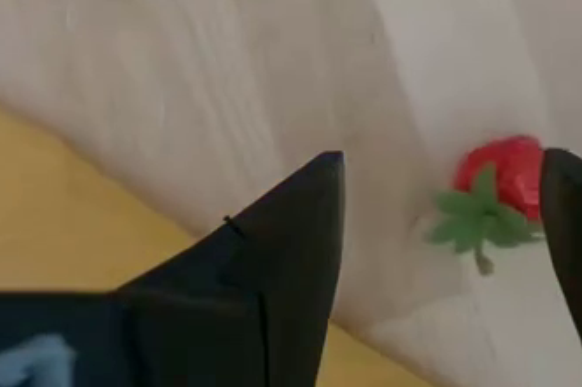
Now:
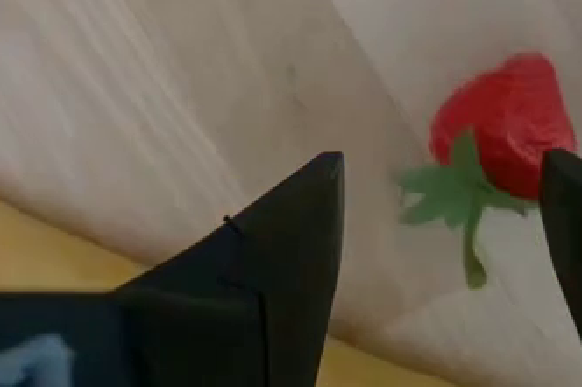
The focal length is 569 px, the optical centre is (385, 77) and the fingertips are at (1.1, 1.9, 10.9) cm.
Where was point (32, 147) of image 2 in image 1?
[124, 122]
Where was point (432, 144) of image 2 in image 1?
[456, 185]
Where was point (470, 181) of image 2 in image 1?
[484, 213]
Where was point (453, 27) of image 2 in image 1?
[477, 108]
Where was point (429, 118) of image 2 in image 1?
[450, 169]
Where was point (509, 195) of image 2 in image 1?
[515, 221]
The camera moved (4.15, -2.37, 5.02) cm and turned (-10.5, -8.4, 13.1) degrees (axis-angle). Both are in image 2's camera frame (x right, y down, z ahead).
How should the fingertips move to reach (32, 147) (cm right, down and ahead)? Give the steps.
In image 1: (124, 122)
Lens distortion: small
With the camera's turn undone = (124, 122) rotated by (10.5, 8.4, -13.1) degrees = (224, 64)
Parallax in x = 224 - 32 = 192 px
Pixels from centre = 224 - 385 = -161 px
Depth = (focal length · move right - pixels from centre · move ahead) / parallax = (569 · 4.15 - (-161) · 5.02) / 192 = (2361.35 - (-808.22)) / 192 = 3169.57 / 192 = 16.5 cm
Right of the camera ≈ -10.4 cm
Down from the camera ≈ 2.1 cm
Offset = (right, down, depth) - fingertips = (-10.4, 2.1, 16.5) - (1.1, 1.9, 10.9) = (-11.5, 0.2, 5.6) cm
Would closing now pinch that exact spot? no
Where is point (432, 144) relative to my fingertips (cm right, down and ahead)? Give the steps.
In image 1: (456, 185)
Lens distortion: small
With the camera's turn undone = (456, 185) rotated by (10.5, 8.4, -13.1) degrees = (552, 53)
Parallax in x = 552 - 432 = 120 px
Pixels from centre = 552 - 385 = 167 px
Depth = (focal length · move right - pixels from centre · move ahead) / parallax = (569 · 4.15 - 167 · 5.02) / 120 = (2361.35 - 838.34) / 120 = 1523.01 / 120 = 12.7 cm
Right of the camera = (x - centre x) · depth / focal length = (432 - 385) · 12.7 / 569 = 1.0 cm
Down from the camera = (y - centre y) · depth / focal length = (144 - 77) · 12.7 / 569 = 1.5 cm
Offset = (right, down, depth) - fingertips = (1.0, 1.5, 12.7) - (1.1, 1.9, 10.9) = (-0.1, -0.4, 1.8) cm
Would closing now pinch that exact spot? no
